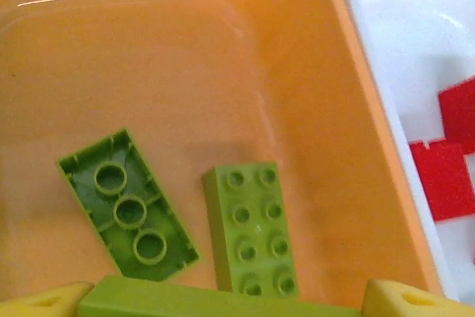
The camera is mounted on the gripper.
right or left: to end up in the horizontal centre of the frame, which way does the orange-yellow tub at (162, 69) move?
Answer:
right
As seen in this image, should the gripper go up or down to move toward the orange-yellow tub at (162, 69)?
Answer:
up
